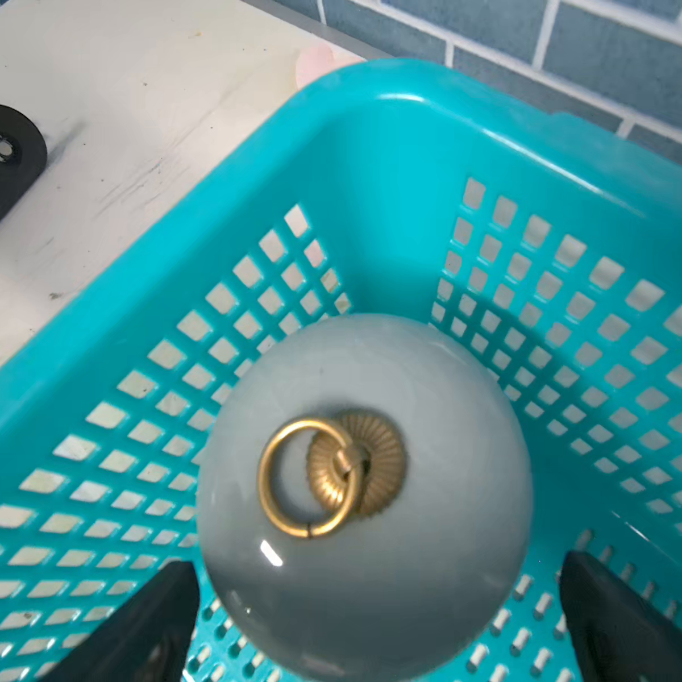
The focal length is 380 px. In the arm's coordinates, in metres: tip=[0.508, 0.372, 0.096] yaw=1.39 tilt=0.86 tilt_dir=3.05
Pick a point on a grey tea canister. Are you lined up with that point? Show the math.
Grey tea canister: at (361, 473)
Going straight down, the gripper lands at: (367, 568)
Error right in the image ≈ 0.001 m
Error up in the image ≈ 0.018 m
Image right, in the arm's axes = (cos(yaw), sin(yaw)) = (cos(1.39), sin(1.39)) = (0.180, 0.984)
Image up, in the arm's axes = (-sin(yaw), cos(yaw)) = (-0.984, 0.180)
Move = error right · image right + error up · image up = 0.001 · (0.180, 0.984) + 0.018 · (-0.984, 0.180) = (-0.018, 0.004) m
New position = tip + move = (0.508, 0.372) + (-0.018, 0.004) = (0.490, 0.376) m
Distance to move = √((-0.018)² + 0.004²) = 0.018 m
Lined up (within 0.02 m)? 0.018 < 0.02, so yes
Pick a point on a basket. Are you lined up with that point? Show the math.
Basket: at (408, 119)
Going straight down, the gripper lands at: (367, 568)
Error right in the image ≈ 0.014 m
Error up in the image ≈ 0.109 m
Image right, in the arm's axes = (cos(yaw), sin(yaw)) = (cos(1.39), sin(1.39)) = (0.180, 0.984)
Image up, in the arm's axes = (-sin(yaw), cos(yaw)) = (-0.984, 0.180)
Move = error right · image right + error up · image up = 0.014 · (0.180, 0.984) + 0.109 · (-0.984, 0.180) = (-0.105, 0.033) m
New position = tip + move = (0.508, 0.372) + (-0.105, 0.033) = (0.403, 0.405) m
Distance to move = √((-0.105)² + 0.033²) = 0.110 m
Lined up (within 0.02 m)? 0.110 ≥ 0.02, so no
